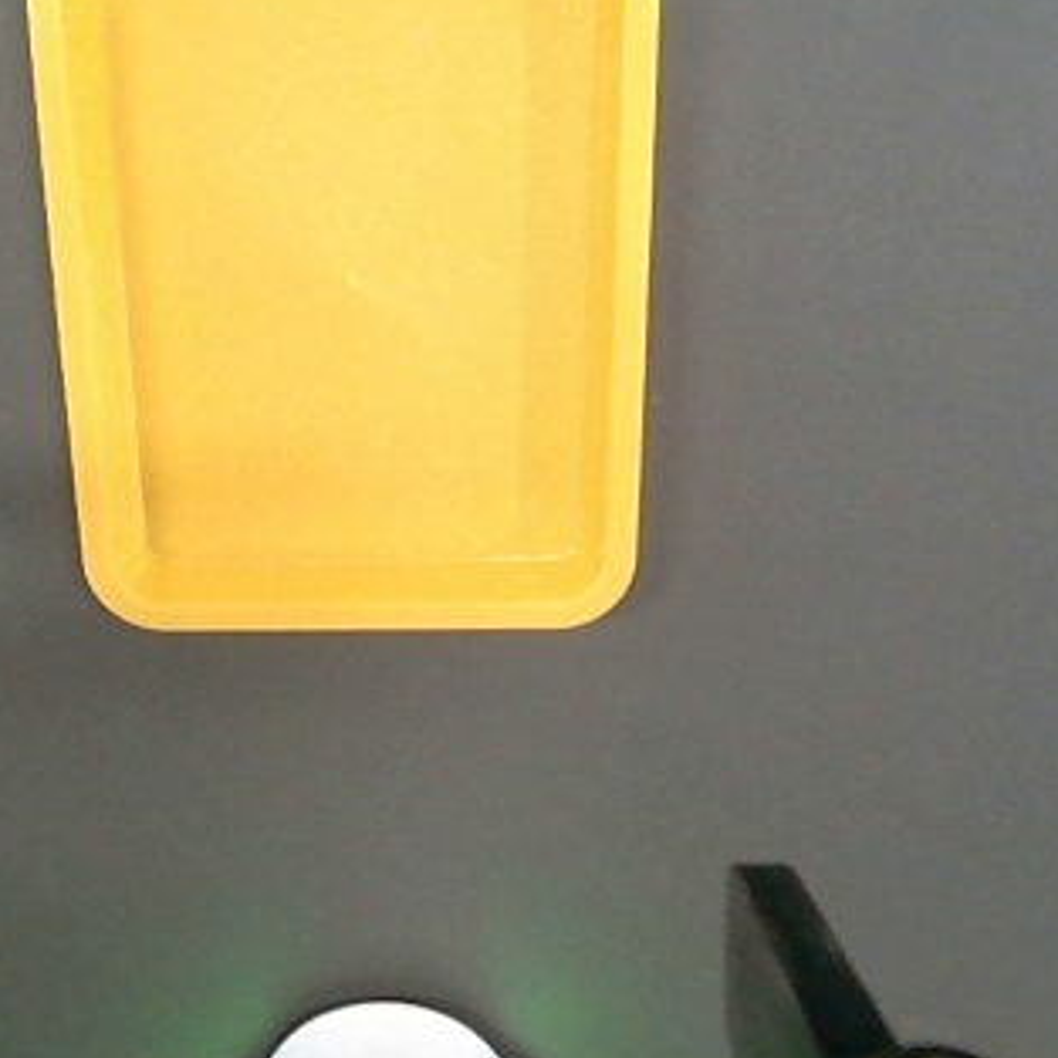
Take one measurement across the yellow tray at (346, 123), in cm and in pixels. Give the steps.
Physical span ≈ 26.7 cm
Edge pixels: (52, 260), (647, 260)
Span in pixels = 647 - 52 = 595 px
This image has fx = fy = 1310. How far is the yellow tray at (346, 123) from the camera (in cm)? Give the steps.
Depth = focal length * physical span / span in pixels = 1310 * 26.7 / 595 = 58.8 cm
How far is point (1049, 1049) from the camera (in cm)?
74.5
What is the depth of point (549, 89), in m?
0.58
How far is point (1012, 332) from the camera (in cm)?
61.5
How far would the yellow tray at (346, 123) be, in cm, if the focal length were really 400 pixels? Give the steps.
Depth = focal length * physical span / span in pixels = 400 * 26.7 / 595 = 17.9 cm
